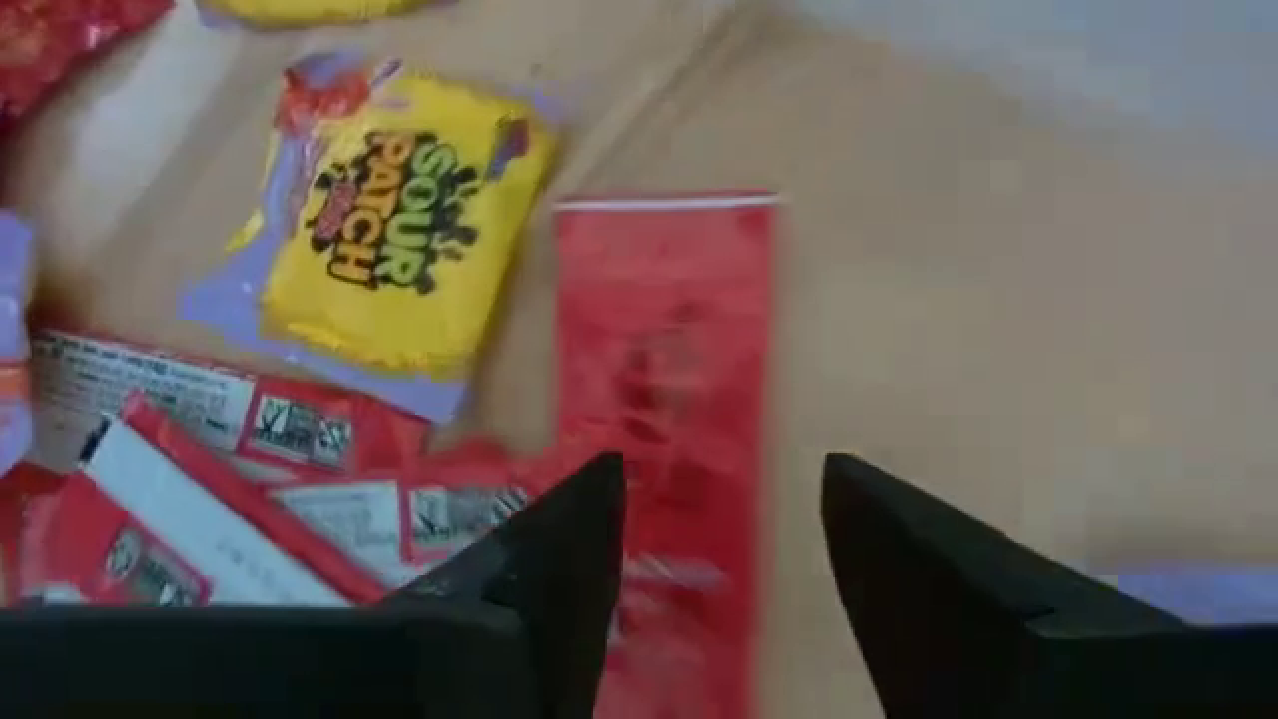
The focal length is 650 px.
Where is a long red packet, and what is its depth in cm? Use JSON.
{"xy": [669, 380], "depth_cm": 13.7}
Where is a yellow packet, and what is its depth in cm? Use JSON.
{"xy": [390, 220], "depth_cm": 15.4}
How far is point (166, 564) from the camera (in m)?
0.150
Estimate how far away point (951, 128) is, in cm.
13.2
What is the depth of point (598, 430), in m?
0.139
